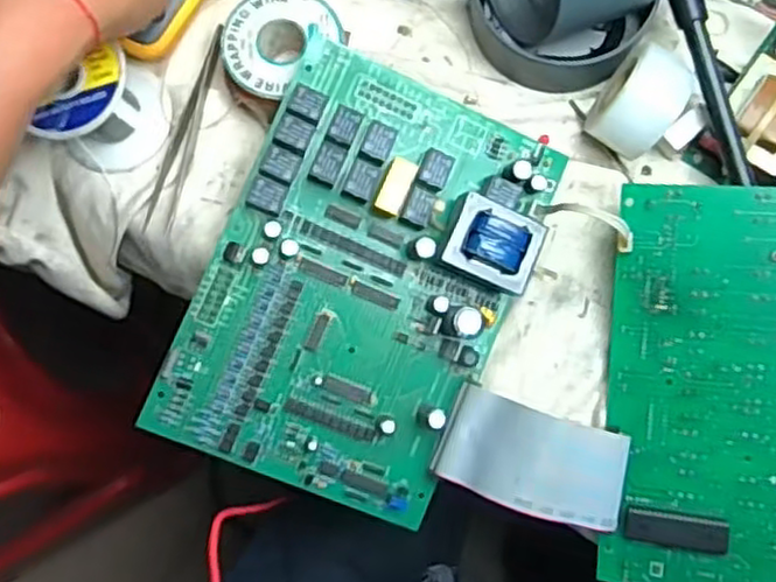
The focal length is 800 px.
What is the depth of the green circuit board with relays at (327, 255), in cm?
43.7
